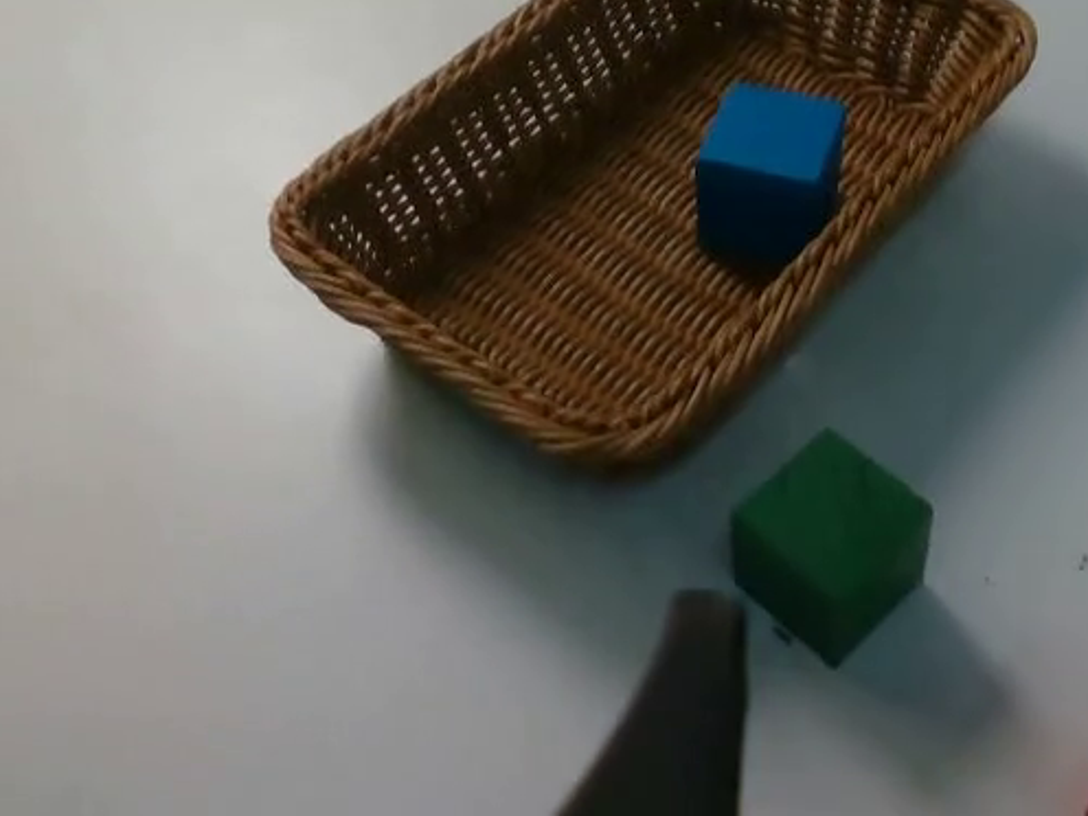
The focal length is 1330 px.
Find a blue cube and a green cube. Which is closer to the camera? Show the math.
Blue cube: at (771, 152), depth ≈ 53.2 cm
Green cube: at (828, 540), depth ≈ 44.0 cm
Compare the depths: 44.0 < 53.2
Closer: green cube
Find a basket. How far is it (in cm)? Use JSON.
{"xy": [503, 224], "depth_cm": 59.2}
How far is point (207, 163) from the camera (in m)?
0.63
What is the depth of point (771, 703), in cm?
46.0
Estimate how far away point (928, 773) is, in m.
0.44
